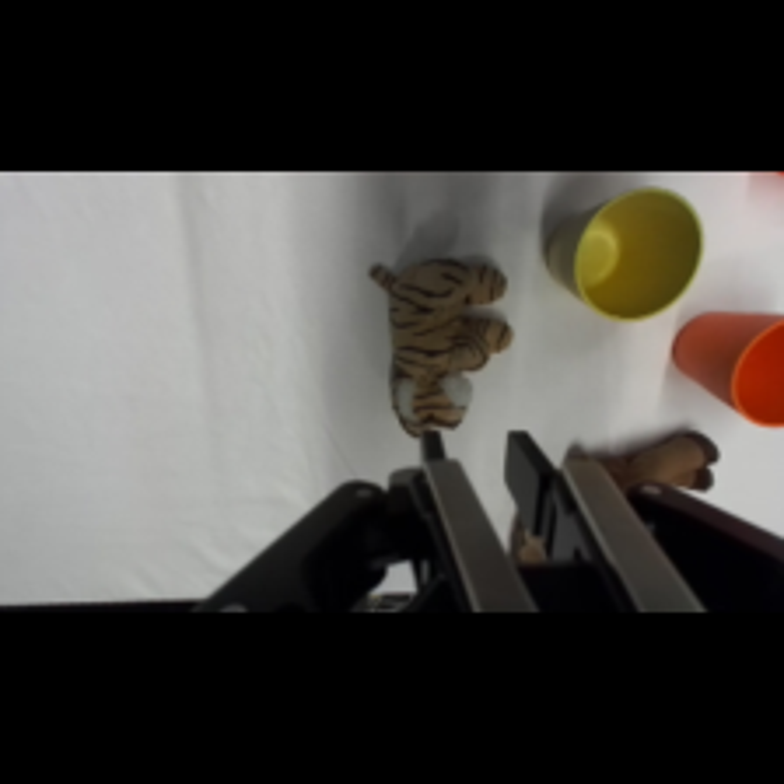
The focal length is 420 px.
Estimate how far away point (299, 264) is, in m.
0.34
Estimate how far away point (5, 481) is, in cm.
39.9
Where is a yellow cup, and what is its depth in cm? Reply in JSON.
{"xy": [631, 253], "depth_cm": 32.9}
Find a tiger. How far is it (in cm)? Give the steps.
Pixel: (439, 341)
Edges: (436, 260), (461, 416)
Apparent size = √((461 - 436)² + (416 - 260)²) = 158 px
Real size ≈ 11.8 cm
Depth = focal length × real size / apparent size = 420 × 11.8 / 158 = 31.4 cm
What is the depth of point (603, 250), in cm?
34.1
